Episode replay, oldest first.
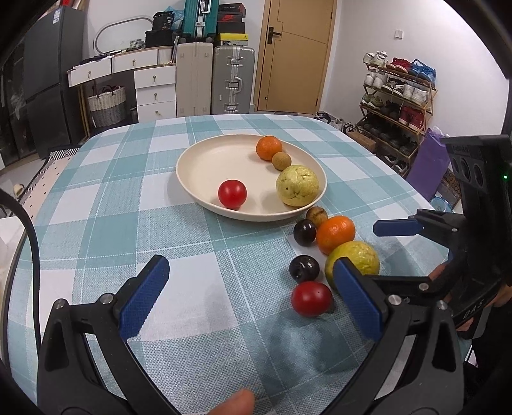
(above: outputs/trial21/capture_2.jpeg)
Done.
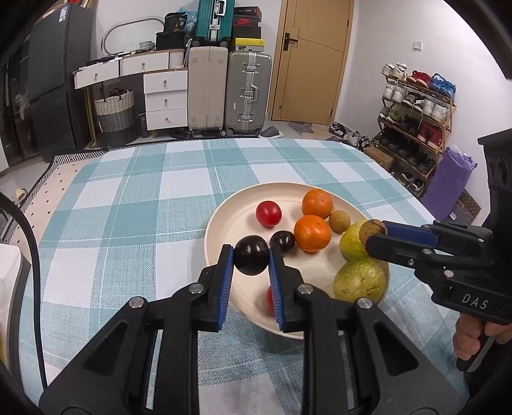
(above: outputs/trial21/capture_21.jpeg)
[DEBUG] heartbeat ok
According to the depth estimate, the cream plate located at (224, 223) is 0.242 m from the camera.
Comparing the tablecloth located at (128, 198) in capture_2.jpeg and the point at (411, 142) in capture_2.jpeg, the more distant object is the point at (411, 142) in capture_2.jpeg.
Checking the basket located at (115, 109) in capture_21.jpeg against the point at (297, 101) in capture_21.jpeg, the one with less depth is the basket located at (115, 109) in capture_21.jpeg.
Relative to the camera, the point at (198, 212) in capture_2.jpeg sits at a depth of 0.247 m.
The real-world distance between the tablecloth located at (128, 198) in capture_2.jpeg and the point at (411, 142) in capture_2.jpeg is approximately 2.064 m.
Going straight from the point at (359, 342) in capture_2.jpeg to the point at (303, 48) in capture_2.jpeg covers 2.772 m.
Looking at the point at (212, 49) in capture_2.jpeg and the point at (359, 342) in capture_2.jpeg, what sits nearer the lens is the point at (359, 342) in capture_2.jpeg.
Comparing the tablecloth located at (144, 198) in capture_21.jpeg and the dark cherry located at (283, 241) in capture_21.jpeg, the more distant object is the tablecloth.
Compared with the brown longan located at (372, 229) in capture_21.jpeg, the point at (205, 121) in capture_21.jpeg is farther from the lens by 1.474 m.
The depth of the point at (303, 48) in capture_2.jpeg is 1.876 m.
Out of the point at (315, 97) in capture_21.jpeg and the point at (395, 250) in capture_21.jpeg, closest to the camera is the point at (395, 250) in capture_21.jpeg.
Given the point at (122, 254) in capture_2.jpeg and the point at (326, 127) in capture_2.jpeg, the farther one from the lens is the point at (326, 127) in capture_2.jpeg.
